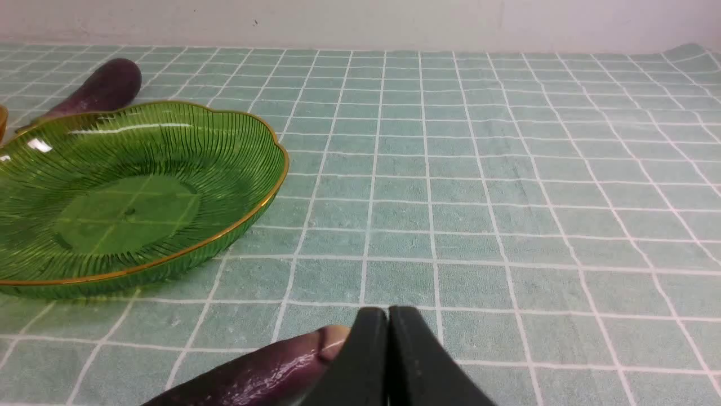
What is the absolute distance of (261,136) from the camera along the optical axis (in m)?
0.44

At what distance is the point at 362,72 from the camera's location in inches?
26.33

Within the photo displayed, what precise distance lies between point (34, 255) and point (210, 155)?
0.521ft

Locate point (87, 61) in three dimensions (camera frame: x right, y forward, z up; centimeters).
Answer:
(-38.8, 70.1, 20.5)

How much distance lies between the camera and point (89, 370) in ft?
0.90

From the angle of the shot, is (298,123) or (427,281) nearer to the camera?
(427,281)

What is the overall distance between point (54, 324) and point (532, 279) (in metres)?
0.29

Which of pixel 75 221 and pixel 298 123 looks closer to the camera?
pixel 75 221

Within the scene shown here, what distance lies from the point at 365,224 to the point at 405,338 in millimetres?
292

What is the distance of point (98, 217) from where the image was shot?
0.39 meters

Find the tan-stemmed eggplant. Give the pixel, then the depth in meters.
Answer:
(265,374), 0.240 meters

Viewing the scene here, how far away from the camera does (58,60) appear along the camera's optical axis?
2.314ft

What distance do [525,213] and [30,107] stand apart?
1.783 feet

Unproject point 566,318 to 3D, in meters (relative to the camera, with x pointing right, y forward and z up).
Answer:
(0.118, 0.310, -0.064)

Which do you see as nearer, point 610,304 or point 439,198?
point 610,304

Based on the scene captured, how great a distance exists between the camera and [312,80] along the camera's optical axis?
2.111 feet

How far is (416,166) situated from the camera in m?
0.46

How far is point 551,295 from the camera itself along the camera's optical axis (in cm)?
32.5
